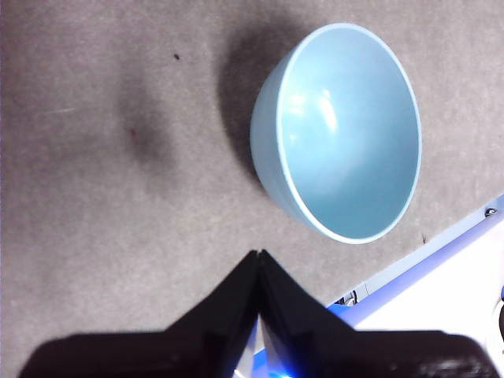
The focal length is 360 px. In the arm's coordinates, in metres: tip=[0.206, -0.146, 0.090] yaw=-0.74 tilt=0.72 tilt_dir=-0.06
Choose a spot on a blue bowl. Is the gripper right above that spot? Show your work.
Blue bowl: pixel (336, 141)
Where the gripper would land: (170, 253)
Gap right in the picture ≈ 0.122 m
Gap up in the picture ≈ 0.073 m
Picture right, in the arm's axes = (cos(yaw), sin(yaw)) = (cos(-0.74), sin(-0.74)) = (0.738, -0.674)
Picture up, in the arm's axes = (-sin(yaw), cos(yaw)) = (0.674, 0.738)
Move = gap right · picture right + gap up · picture up = 0.122 · (0.738, -0.674) + 0.073 · (0.674, 0.738) = (0.139, -0.028) m
Target = tip + move = (0.206, -0.146) + (0.139, -0.028) = (0.345, -0.174) m
Length of the move = √(0.139² + (-0.028)²) = 0.142 m
Lined up (within 0.02 m)? 0.142 ≥ 0.02, so no
